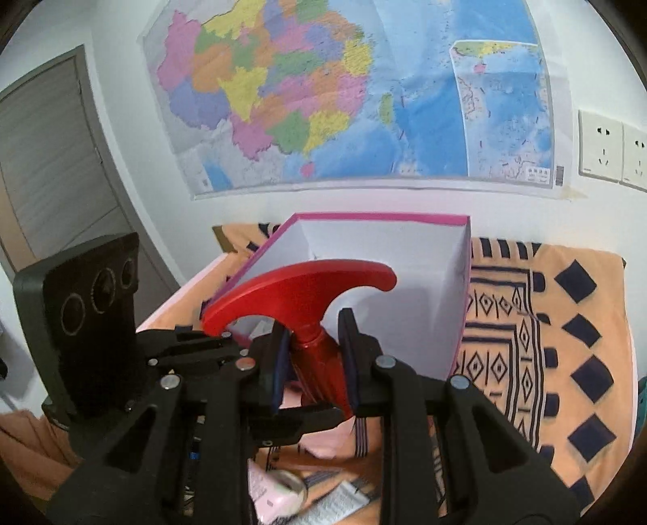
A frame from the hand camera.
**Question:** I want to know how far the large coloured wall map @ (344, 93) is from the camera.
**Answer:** Looks like 30.8 cm.

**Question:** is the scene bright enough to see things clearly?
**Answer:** yes, it's well lit

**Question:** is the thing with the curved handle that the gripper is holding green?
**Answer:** no, it's red

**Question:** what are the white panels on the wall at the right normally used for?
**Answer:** they're sockets for plugging in electrical devices.

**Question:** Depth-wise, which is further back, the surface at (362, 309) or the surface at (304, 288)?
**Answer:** The farther one is the surface at (362, 309).

